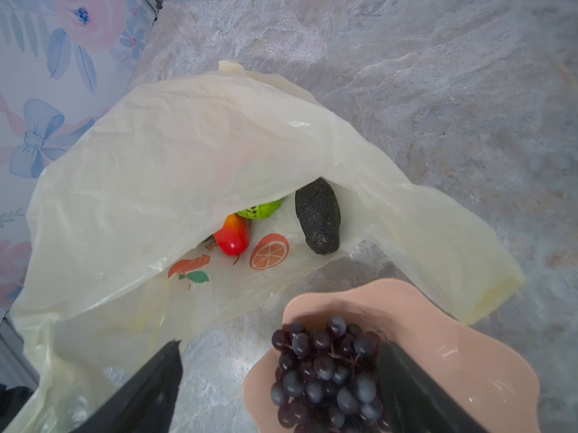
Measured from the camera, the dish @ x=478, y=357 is 0.213 m away.
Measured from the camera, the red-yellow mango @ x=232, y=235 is 0.314 m away.
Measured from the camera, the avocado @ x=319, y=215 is 0.276 m away.
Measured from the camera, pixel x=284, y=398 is 0.216 m away.
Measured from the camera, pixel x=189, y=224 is 0.162 m away.
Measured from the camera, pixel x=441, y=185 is 0.286 m away.
